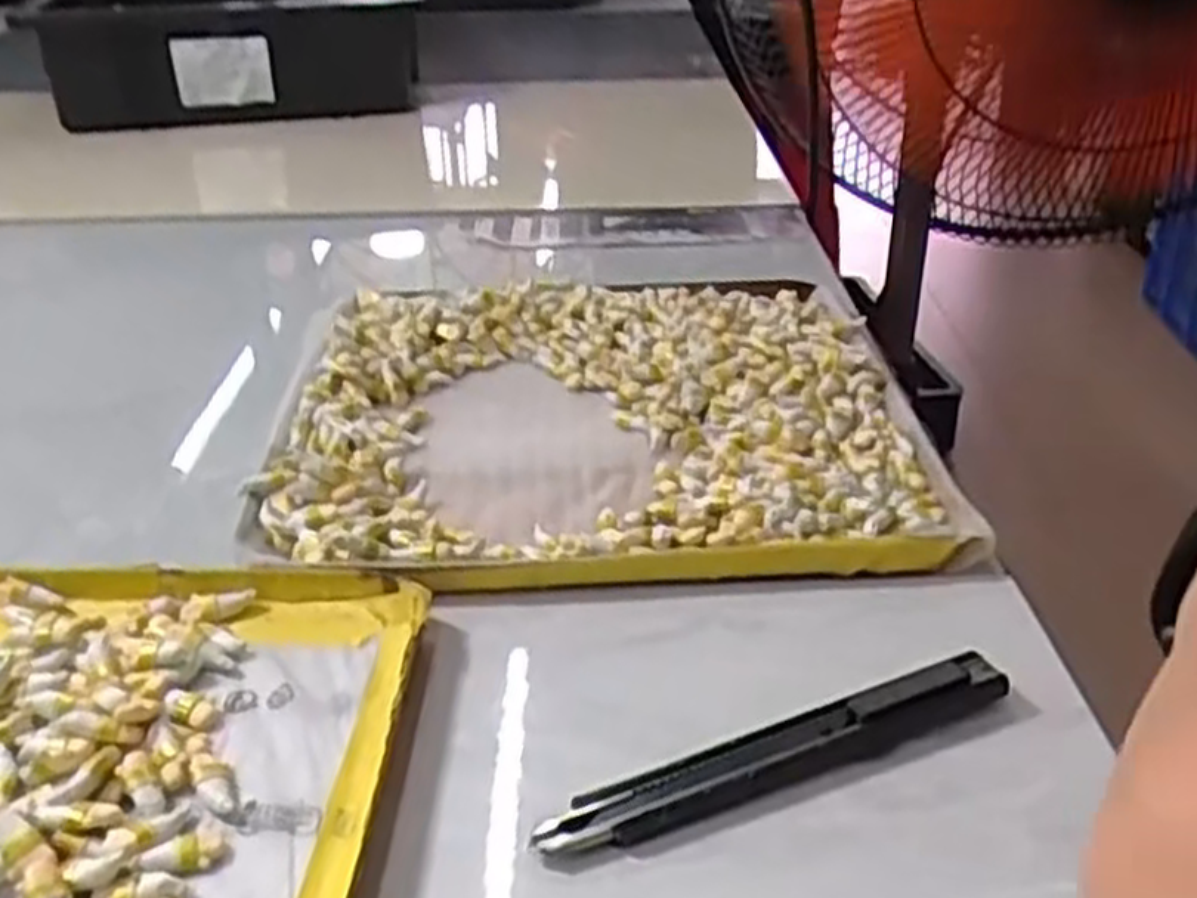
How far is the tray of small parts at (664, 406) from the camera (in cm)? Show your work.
Edges: (240, 529), (965, 496)
True size parallel to the image plane ≈ 28.8 cm
Size in the image = sqrt((965 - 240)^2 + (529 - 496)^2) = 726 px
Focal length ≈ 1150 px
Depth = focal length * true size / size in the image = 1150 * 28.8 / 726 = 45.6 cm
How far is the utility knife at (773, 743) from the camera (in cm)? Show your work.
Edges: (533, 845), (1005, 673)
True size parallel to the image plane ≈ 12.7 cm
Size in the image = sqrt((1005 - 533)^2 + (845 - 673)^2) = 502 px
Depth = focal length * true size / size in the image = 1150 * 12.7 / 502 = 29.1 cm
